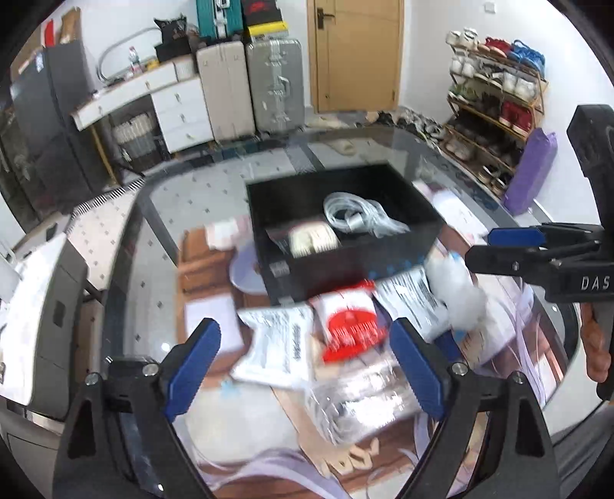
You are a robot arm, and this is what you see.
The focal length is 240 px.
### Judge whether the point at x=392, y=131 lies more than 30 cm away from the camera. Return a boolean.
true

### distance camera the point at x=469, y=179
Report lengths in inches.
Maybe 15.5 in.

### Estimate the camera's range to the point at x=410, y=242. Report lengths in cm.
Its depth is about 20.4 cm.

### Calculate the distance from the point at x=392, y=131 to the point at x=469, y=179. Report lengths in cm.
I get 26.0 cm.

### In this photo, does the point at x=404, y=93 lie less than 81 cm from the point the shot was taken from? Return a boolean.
false

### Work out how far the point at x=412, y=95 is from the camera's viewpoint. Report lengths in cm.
Looks like 173.4 cm.

